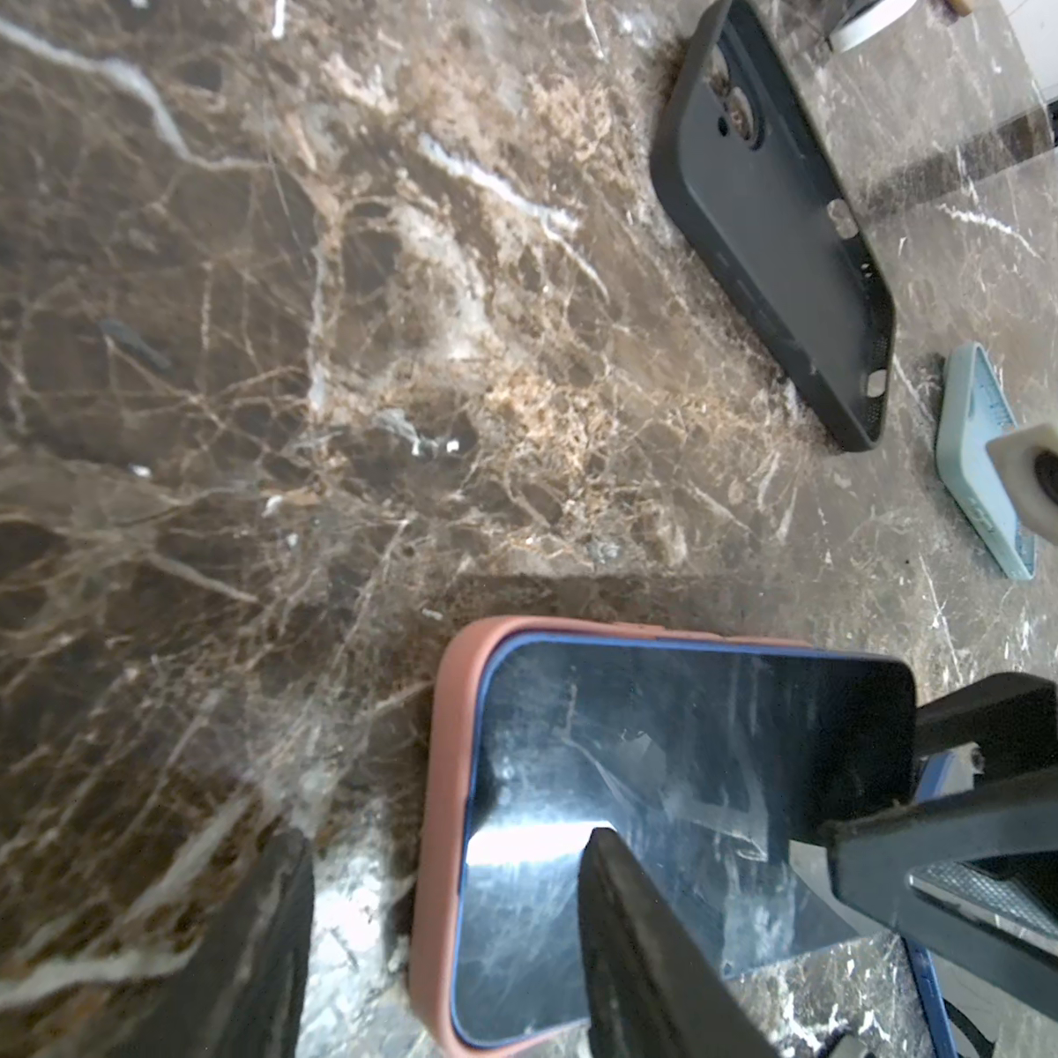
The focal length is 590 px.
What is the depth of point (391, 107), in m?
0.119
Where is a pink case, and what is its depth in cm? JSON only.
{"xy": [443, 778], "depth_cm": 10.7}
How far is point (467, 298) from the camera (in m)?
0.128
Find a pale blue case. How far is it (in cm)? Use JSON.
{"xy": [967, 412], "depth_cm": 29.7}
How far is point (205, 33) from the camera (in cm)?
9.8
